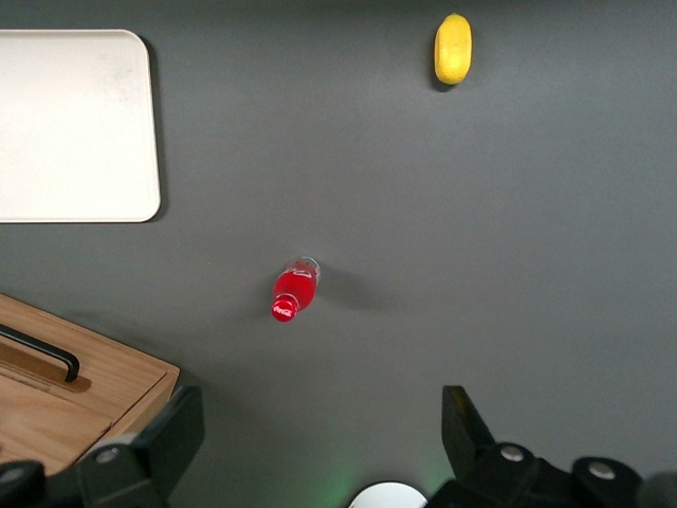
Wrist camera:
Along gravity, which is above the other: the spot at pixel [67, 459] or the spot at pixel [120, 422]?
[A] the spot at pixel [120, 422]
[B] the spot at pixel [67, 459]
[B] the spot at pixel [67, 459]
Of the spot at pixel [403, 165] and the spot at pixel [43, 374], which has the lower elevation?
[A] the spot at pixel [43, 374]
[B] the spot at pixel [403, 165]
[B] the spot at pixel [403, 165]
